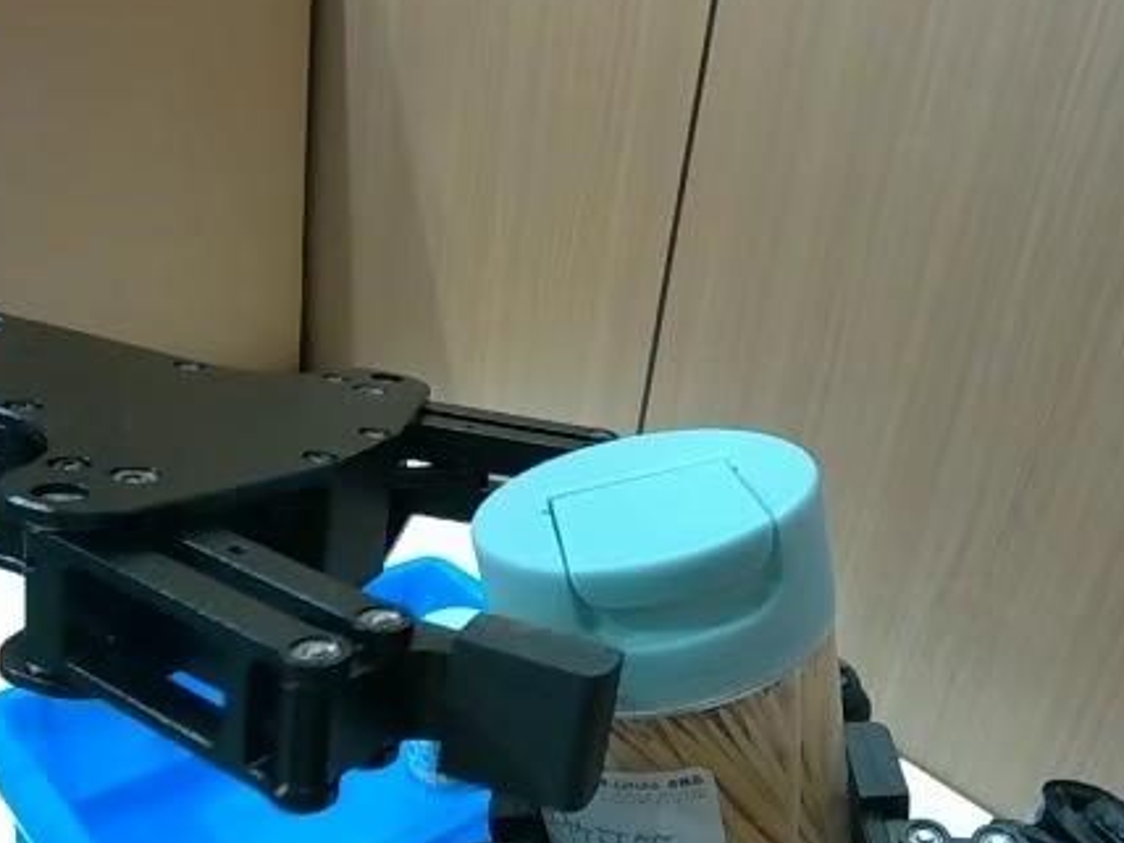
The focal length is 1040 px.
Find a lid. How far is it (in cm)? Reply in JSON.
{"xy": [673, 550], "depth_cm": 11.7}
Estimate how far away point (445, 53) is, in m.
0.756
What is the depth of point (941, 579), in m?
0.582
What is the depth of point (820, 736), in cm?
13.6
